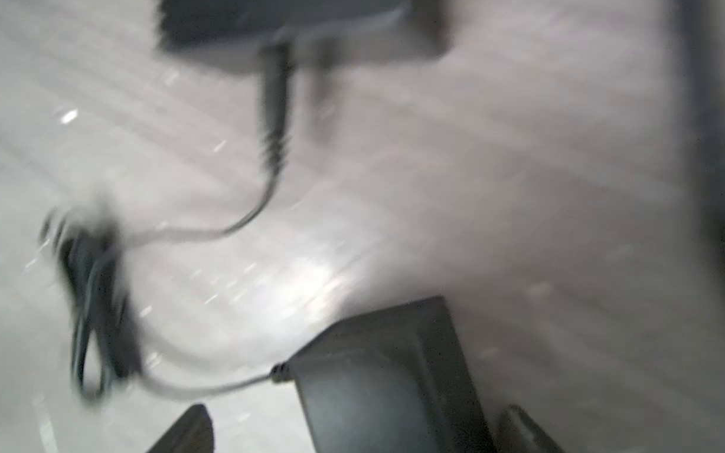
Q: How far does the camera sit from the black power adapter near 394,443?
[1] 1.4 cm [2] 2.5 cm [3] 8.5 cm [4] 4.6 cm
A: 3
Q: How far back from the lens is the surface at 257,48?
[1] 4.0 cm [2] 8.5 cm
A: 2
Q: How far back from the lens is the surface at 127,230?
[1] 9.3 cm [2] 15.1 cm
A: 2
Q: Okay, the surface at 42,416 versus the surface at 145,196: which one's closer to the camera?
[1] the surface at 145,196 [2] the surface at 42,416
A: 1
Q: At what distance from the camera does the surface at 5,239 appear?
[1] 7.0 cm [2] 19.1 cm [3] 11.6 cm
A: 2
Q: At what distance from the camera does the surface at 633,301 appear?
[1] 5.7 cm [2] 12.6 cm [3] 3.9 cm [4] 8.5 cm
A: 4
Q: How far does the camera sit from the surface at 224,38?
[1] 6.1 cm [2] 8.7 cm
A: 2
